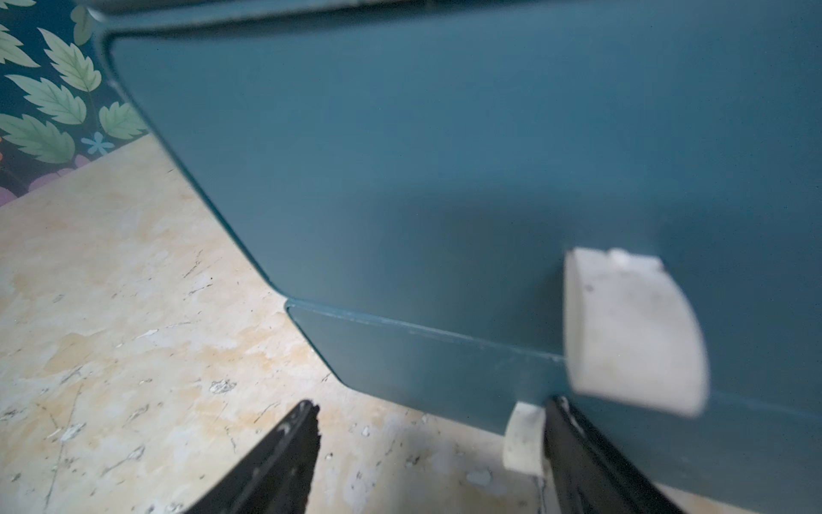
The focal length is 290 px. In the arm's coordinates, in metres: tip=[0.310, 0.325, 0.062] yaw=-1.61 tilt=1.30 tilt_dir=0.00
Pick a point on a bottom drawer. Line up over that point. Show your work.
Bottom drawer: pixel (445, 365)
Going straight down, the gripper lands at: (436, 461)
Error right in the picture ≈ 0.008 m
Error up in the picture ≈ 0.013 m
Picture right, in the arm's axes = (cos(yaw), sin(yaw)) = (cos(-1.61), sin(-1.61)) = (-0.039, -0.999)
Picture up, in the arm's axes = (-sin(yaw), cos(yaw)) = (0.999, -0.039)
Move = error right · picture right + error up · picture up = 0.008 · (-0.039, -0.999) + 0.013 · (0.999, -0.039) = (0.013, -0.008) m
Target = tip + move = (0.310, 0.325) + (0.013, -0.008) = (0.323, 0.317) m
Length of the move = √(0.013² + (-0.008)²) = 0.015 m
Already lined up (within 0.02 m)? 0.015 < 0.02, so yes
